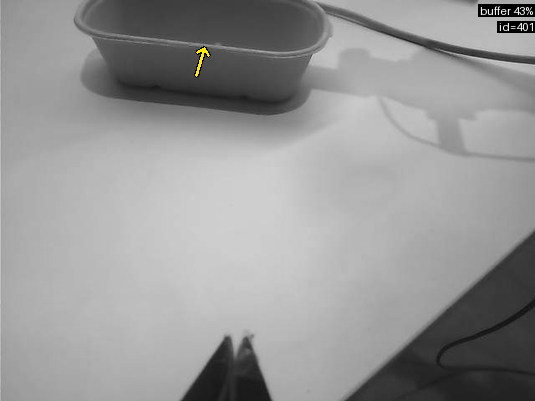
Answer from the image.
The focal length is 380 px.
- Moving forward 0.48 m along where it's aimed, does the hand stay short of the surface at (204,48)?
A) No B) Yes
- A
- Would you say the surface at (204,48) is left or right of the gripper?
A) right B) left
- B
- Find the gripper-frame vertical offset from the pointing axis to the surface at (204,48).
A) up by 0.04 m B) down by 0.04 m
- A
